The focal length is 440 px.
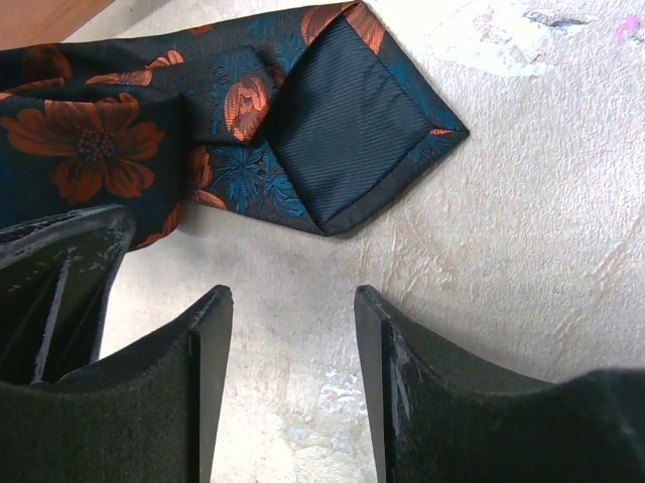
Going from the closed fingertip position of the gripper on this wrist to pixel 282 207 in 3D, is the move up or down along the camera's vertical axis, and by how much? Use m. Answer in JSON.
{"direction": "up", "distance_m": 0.030}

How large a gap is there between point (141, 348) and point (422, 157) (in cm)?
9.3

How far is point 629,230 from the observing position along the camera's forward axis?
0.112m

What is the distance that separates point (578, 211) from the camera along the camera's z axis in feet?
0.384

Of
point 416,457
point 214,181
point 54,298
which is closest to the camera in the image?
point 416,457

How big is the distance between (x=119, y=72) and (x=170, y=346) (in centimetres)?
13.8

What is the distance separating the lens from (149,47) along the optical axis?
181mm

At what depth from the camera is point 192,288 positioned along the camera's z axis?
213 mm

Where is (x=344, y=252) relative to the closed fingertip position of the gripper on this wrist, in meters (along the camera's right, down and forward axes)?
(0.018, -0.014, 0.011)

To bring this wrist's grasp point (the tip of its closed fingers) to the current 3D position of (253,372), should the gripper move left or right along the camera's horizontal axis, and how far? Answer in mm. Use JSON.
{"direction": "left", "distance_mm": 22}

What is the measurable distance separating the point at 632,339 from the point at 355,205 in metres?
0.084

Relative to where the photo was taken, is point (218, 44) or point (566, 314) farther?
point (218, 44)

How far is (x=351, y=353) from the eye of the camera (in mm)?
166

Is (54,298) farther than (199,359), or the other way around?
(54,298)

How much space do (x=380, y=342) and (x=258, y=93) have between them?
3.73 inches

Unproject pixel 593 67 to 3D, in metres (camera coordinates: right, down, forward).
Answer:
(0.066, -0.042, 0.110)

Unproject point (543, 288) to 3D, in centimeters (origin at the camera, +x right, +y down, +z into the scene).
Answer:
(6.1, 1.3, 12.5)

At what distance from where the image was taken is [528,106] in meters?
0.119

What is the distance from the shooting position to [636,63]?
0.346ft

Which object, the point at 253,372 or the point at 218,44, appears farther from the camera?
the point at 253,372

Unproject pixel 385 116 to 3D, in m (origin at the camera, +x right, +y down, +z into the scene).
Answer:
(0.019, -0.039, 0.137)

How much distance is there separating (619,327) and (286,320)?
0.371ft

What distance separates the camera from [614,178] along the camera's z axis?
0.366ft

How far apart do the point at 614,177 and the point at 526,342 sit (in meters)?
0.050

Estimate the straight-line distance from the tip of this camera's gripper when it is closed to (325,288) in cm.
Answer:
2.1

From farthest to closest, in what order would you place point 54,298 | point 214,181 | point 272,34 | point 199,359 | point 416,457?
point 214,181
point 272,34
point 54,298
point 199,359
point 416,457

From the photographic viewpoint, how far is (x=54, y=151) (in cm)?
13.7
